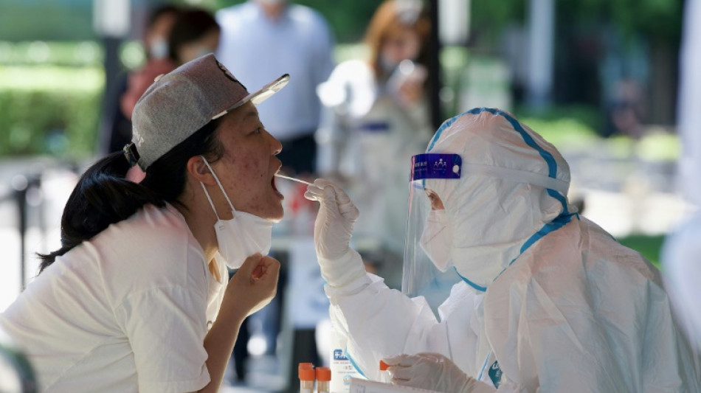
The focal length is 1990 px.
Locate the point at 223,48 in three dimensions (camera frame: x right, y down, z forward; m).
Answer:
(-0.74, -0.87, 11.62)

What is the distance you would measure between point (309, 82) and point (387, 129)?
99cm

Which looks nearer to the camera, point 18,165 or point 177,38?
point 177,38

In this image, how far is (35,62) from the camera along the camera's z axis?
87.8 feet

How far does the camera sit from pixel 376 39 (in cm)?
1072

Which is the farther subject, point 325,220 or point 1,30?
point 1,30

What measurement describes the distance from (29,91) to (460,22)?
1417 centimetres

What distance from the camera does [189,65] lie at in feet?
14.8

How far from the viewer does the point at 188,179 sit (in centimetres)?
454

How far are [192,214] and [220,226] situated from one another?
0.07 m

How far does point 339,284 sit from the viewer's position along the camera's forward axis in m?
4.82

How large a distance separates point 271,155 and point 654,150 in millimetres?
22111

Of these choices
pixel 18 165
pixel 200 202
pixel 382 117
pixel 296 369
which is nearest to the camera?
pixel 200 202

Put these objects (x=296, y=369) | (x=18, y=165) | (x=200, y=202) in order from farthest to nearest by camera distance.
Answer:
(x=18, y=165)
(x=296, y=369)
(x=200, y=202)

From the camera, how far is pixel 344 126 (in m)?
10.8

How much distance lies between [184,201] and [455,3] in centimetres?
795

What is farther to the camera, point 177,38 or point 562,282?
point 177,38

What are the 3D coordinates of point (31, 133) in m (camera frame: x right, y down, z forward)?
(-4.14, -0.82, 25.86)

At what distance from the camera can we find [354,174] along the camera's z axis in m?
10.8

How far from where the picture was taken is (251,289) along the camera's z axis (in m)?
4.47

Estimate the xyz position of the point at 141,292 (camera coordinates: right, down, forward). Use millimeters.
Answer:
(-416, 191, 3957)

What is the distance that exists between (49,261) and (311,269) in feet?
14.6

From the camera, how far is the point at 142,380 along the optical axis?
12.9 ft
